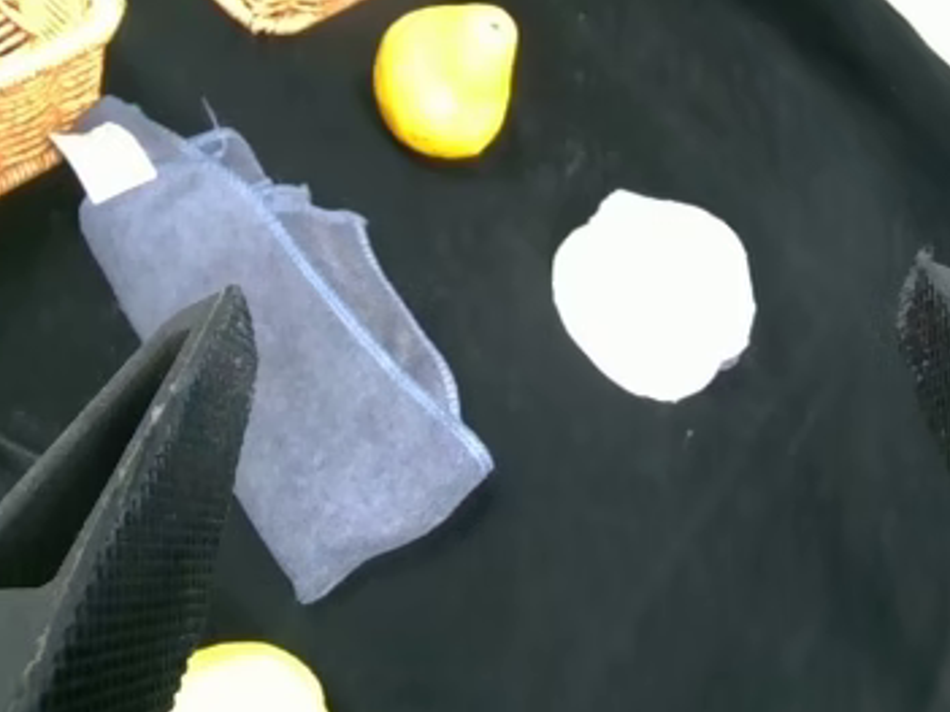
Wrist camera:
- In the camera view, does sliding the white tag at (104, 155) toward the yellow lemon-like fruit at (447, 50) mean moving it left or right?
= right
- From the camera's view, can you rule out the white tag at (104, 155) being to the right of the yellow lemon-like fruit at (447, 50)?
= yes
- Is the statement that the white tag at (104, 155) outsizes the yellow lemon-like fruit at (447, 50) in real life untrue?
= yes
